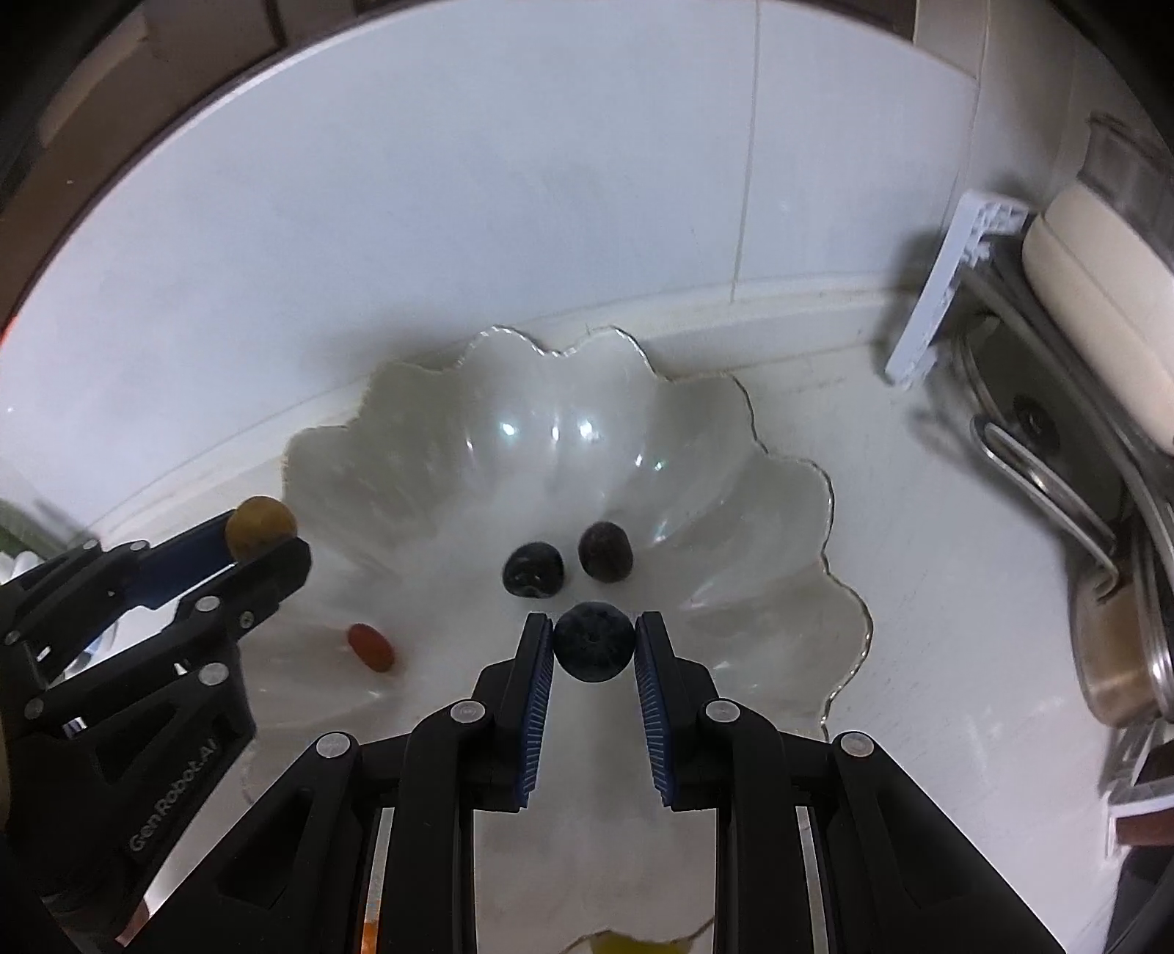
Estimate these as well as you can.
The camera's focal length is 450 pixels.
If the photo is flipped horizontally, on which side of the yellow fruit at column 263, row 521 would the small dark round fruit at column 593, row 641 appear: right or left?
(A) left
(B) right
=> (A)
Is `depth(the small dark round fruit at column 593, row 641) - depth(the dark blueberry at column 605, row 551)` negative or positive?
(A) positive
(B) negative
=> (B)
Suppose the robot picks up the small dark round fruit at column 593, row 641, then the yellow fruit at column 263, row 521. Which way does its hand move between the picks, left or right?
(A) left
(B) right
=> (A)
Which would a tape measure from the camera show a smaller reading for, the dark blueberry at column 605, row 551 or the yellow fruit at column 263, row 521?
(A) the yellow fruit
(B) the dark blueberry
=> (A)
